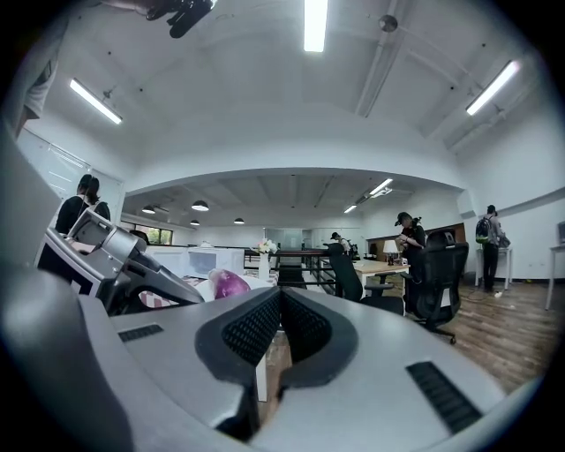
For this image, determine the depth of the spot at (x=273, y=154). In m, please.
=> Looks like 1.85m.
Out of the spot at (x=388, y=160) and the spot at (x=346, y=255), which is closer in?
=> The spot at (x=346, y=255) is closer.
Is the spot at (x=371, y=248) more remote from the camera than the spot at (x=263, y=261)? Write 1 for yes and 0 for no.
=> 1
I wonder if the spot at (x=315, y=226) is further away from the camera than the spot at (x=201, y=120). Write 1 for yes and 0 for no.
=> 1
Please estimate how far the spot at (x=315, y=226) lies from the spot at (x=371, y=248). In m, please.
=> roughly 2.73m
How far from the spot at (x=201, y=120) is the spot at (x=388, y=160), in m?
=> approx 3.53m
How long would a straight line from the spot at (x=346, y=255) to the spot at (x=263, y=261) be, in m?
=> About 0.98m apart.
